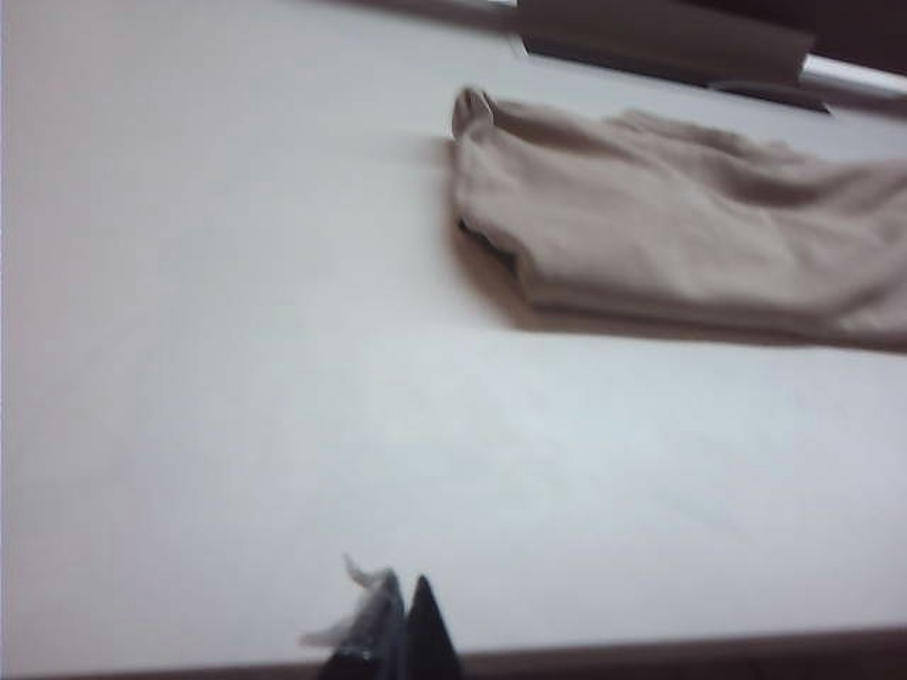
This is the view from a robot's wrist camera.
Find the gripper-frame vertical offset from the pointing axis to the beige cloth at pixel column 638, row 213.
down: 1.7 in
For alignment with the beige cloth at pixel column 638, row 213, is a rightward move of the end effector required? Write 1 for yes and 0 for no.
1
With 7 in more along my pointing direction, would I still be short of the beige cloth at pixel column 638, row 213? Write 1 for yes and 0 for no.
1
